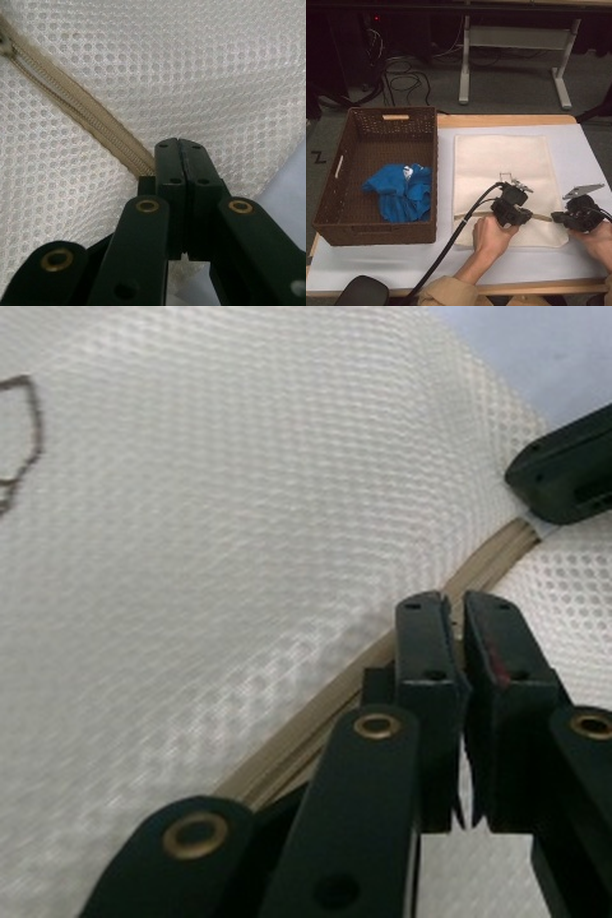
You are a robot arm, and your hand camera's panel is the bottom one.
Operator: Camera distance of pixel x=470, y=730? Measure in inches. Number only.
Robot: 3.4
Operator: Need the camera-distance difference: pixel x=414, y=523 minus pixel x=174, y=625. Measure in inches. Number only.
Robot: 0.8
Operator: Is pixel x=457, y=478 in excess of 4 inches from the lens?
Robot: yes
